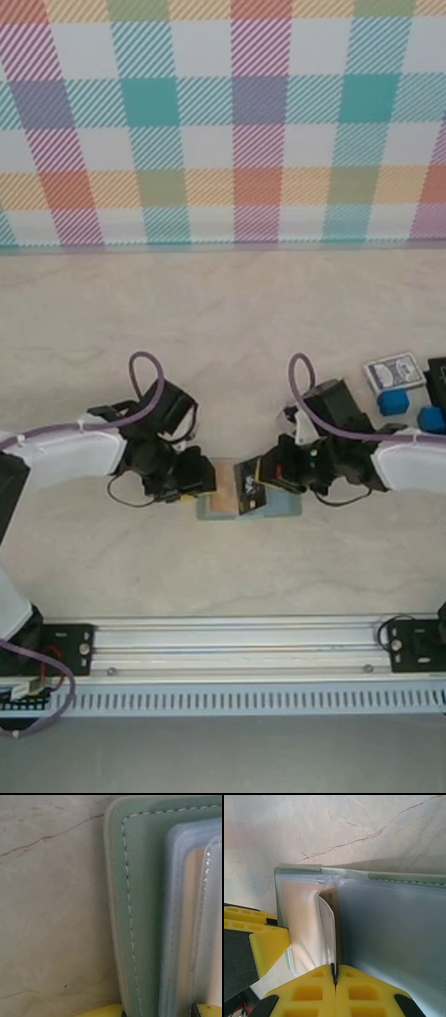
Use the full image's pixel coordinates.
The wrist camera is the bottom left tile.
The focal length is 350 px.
Q: Depth to the card holder located at (137, 900), please. I need it in centimetres. Reply in plain English.
A: 7.8 cm.
Q: How far off is point (56, 962) from whoever took this picture? I need it in centimetres. Reply in plain English.
A: Around 8.1 cm.
Q: Based on this photo, what's the distance between the card holder located at (137, 900) and point (56, 962)? I need it in centimetres. Reply in plain English.
A: About 2.3 cm apart.
Q: distance from point (182, 815) to point (85, 862)? I need it in centimetres. Reply in plain English.
A: Approximately 2.4 cm.
Q: Is point (41, 906) at less than 10 cm from the camera?
A: yes
Q: Estimate depth: point (182, 815). I need it in centimetres. Reply in plain English.
A: 7.5 cm, roughly.
Q: Point (85, 862) is how far from the camera? I need it in centimetres. Reply in plain English.
A: Roughly 7.3 cm.
Q: Compute the depth of point (197, 991) in camera coordinates. I need it in centimetres. Reply in plain English.
A: The camera is 8.6 cm from point (197, 991).
